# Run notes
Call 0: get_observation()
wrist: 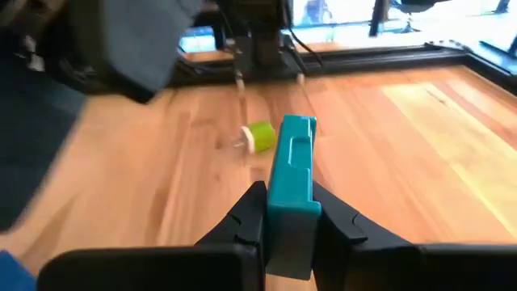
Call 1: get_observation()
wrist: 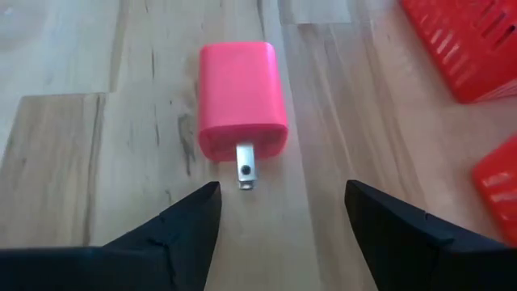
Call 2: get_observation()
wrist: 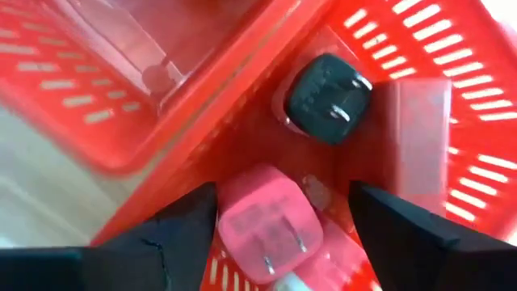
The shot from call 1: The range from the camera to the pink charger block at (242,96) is 3.6 in.
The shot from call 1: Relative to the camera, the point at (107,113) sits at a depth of 4.9 in.
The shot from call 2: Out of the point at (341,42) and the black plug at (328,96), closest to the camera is the black plug at (328,96).
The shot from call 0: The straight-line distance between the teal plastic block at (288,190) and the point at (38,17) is 4.3 in.
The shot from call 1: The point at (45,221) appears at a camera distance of 4.1 in.
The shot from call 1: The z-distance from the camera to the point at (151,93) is 5.1 in.
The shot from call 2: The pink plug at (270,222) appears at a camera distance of 3.6 in.
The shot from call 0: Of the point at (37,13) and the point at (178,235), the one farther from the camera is the point at (178,235).
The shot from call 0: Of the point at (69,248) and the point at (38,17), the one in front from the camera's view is the point at (38,17).
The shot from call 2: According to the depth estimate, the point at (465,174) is 5.3 in from the camera.
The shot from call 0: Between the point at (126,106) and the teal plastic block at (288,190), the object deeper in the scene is the point at (126,106).
